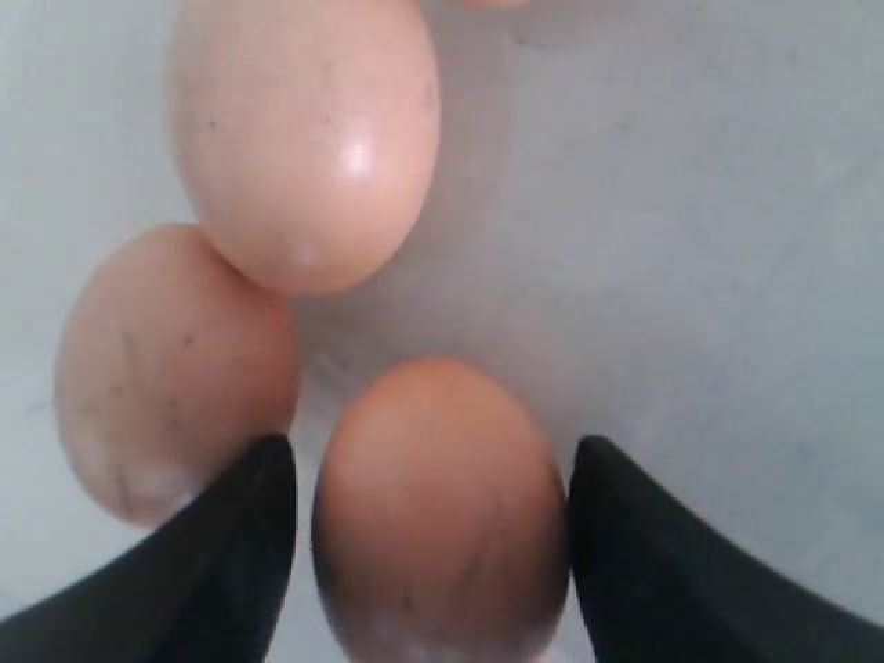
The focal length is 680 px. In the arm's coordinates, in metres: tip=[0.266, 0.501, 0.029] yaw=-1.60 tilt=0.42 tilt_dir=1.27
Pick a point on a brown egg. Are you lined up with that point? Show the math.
Brown egg: pixel (439, 558)
Going straight down, the gripper lands at: (435, 483)
Error right in the picture ~ 0.010 m
Error up in the picture ~ 0.002 m
Picture right, in the arm's axes = (cos(yaw), sin(yaw)) = (cos(-1.60), sin(-1.60)) = (-0.029, -1.000)
Picture up, in the arm's axes = (-sin(yaw), cos(yaw)) = (1.000, -0.029)
Move = error right * picture right + error up * picture up = 0.010 * (-0.029, -1.000) + 0.002 * (1.000, -0.029) = (0.002, -0.010) m
Goal = tip + move = (0.266, 0.501) + (0.002, -0.010) = (0.268, 0.491) m
Distance to move = sqrt(0.002**2 + (-0.010)**2) = 0.010 m
Lined up (within 0.02 m)? 0.010 < 0.02, so yes
